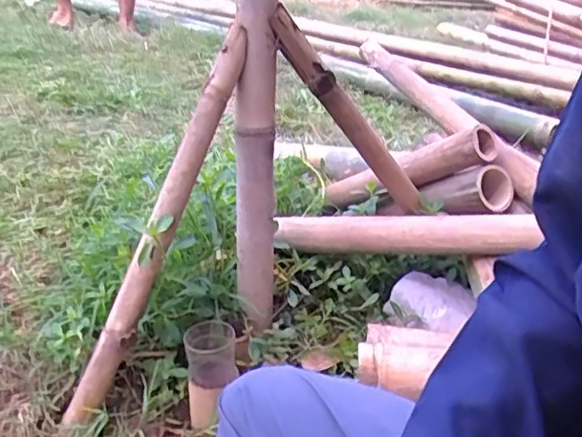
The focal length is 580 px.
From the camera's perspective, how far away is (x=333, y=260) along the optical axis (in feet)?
3.317

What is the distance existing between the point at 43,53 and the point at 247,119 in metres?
1.496

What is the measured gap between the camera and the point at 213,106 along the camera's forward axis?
0.731m

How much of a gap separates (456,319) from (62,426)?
0.586m

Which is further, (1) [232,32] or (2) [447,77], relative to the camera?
(2) [447,77]

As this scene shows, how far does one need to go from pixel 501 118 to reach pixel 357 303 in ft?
3.024

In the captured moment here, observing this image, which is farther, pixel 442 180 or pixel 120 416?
pixel 442 180

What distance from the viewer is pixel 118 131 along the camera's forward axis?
147.5cm

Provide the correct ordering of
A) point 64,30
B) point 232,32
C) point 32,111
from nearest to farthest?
1. point 232,32
2. point 32,111
3. point 64,30

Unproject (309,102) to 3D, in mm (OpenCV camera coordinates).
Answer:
(58, -367, 1841)

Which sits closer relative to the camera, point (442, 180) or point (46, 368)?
point (46, 368)

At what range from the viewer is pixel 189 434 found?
31.42 inches

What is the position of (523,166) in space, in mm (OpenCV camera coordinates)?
(363, -81, 914)

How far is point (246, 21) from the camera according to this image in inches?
28.18

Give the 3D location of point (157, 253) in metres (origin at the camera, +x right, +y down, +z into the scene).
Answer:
(-0.170, 0.045, 0.740)

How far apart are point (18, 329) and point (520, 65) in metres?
1.738

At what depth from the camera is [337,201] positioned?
3.771 ft

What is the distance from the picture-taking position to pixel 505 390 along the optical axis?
320 millimetres

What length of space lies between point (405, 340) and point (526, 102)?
4.920ft

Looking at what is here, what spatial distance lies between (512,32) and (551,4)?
12.53 inches

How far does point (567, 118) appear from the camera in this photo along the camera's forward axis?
34.0 centimetres

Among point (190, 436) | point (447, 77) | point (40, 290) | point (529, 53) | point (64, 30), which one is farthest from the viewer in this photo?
point (529, 53)

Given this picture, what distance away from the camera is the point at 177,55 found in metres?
1.993
